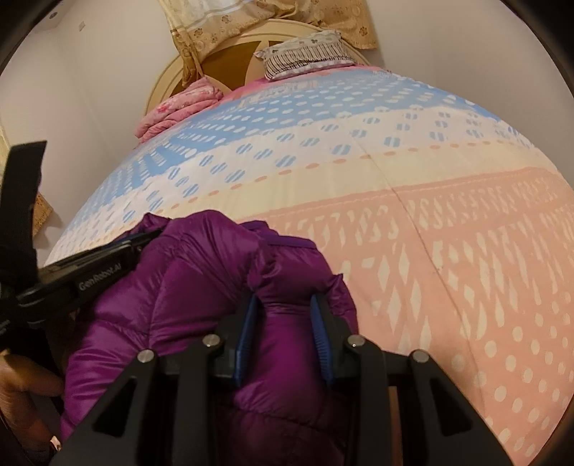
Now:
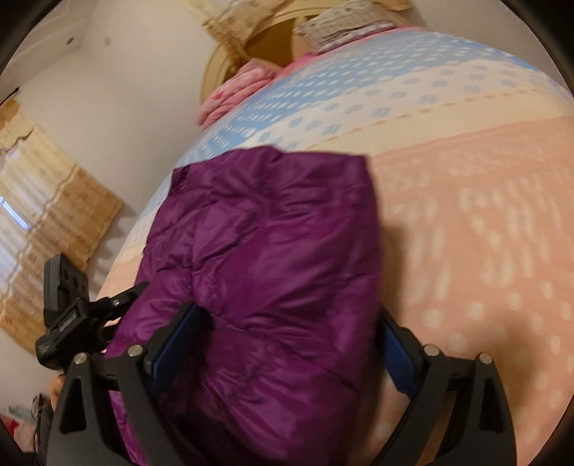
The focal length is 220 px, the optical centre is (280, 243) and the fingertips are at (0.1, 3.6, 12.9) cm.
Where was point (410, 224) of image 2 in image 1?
[385, 282]
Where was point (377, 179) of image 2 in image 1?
[341, 227]
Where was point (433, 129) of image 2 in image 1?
[399, 175]
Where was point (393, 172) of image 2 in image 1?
[358, 219]
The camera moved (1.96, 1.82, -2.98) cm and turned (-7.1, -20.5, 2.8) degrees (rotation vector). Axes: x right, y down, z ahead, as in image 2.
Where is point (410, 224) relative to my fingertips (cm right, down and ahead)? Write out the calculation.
Match in image 1: (385, 282)
Lens distortion: too large to triangulate
Depth ≈ 12.7 cm
Right of the camera ≈ 8.7 cm
Down from the camera ≈ -1.3 cm
Offset = (right, down, depth) − fingertips = (8.7, -1.3, 12.7) − (0.1, 3.6, 12.9) = (8.6, -4.9, -0.2) cm
Between the fingers? no
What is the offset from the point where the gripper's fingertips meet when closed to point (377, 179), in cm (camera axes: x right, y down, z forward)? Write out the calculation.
Match in image 1: (341, 227)
Lens distortion: too large to triangulate
Depth ≈ 16.7 cm
Right of the camera ≈ 8.2 cm
Down from the camera ≈ -5.5 cm
Offset = (right, down, depth) − fingertips = (8.2, -5.5, 16.7) − (0.1, 3.6, 12.9) = (8.1, -9.1, 3.8) cm
Between the fingers? no
